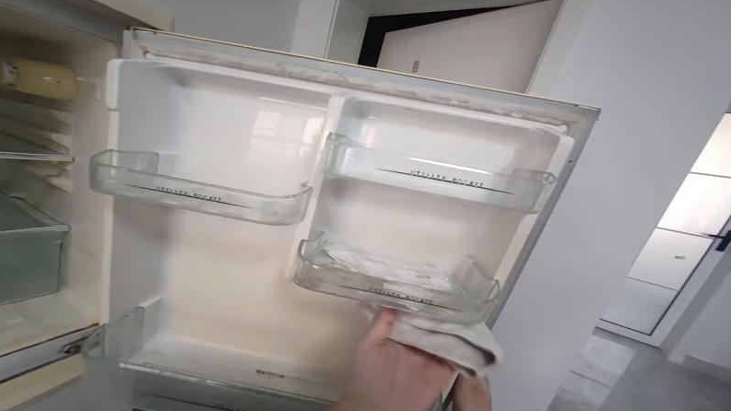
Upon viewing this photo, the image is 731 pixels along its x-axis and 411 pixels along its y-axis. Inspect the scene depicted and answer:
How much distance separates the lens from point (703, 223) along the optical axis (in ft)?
6.480

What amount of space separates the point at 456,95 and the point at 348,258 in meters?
0.258

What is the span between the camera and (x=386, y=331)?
0.266 m

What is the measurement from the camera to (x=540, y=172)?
0.256 metres

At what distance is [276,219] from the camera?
272 mm

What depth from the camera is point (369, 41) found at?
1.372 meters

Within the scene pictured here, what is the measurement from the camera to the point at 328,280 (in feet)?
0.858

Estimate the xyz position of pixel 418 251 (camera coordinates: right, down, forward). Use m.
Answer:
(0.066, 0.076, 0.357)

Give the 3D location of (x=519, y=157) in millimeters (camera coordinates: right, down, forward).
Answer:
(164, -68, 304)

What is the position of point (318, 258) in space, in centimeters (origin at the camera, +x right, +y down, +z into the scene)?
(-5.0, 7.5, 30.6)

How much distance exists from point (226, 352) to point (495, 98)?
54.4 cm

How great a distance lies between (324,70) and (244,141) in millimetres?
143

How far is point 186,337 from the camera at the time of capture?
0.419 metres

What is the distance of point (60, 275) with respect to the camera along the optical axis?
51.3 cm

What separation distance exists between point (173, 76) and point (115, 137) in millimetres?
112

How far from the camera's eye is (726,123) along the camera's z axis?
1.758m
